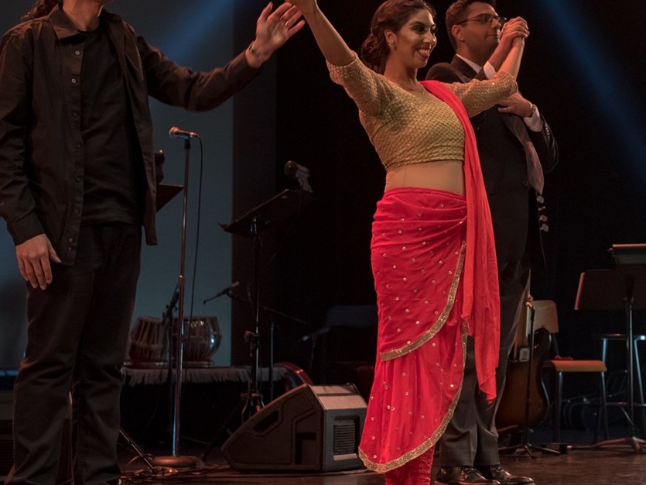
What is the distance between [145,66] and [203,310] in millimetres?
4263

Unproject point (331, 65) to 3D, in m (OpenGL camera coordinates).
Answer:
(0.02, 0.47, -2.56)

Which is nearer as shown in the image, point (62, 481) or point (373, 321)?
point (62, 481)

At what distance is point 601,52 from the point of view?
691cm

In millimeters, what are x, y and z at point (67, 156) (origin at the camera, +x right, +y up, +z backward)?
(-629, 211, -2404)

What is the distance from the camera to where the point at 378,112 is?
8.92ft

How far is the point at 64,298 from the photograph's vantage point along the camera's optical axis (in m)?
2.40

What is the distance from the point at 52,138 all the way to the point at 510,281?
1638 millimetres

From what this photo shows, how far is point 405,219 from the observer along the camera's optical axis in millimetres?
2705

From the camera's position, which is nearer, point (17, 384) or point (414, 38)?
point (17, 384)

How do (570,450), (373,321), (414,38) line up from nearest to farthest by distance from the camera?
(414,38) < (570,450) < (373,321)

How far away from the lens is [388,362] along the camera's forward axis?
8.93 ft

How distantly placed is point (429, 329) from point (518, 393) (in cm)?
277

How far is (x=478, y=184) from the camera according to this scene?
2786mm

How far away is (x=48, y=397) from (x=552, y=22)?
550 cm

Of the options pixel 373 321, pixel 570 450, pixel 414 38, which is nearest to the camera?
pixel 414 38

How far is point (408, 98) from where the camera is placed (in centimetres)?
275

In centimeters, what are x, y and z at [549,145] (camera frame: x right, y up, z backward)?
(82, 35, -352)

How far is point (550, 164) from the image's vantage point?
3645 millimetres

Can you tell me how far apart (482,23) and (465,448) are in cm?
147

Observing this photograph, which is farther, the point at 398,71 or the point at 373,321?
the point at 373,321

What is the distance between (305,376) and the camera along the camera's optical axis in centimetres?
565

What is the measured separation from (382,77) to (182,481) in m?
1.77
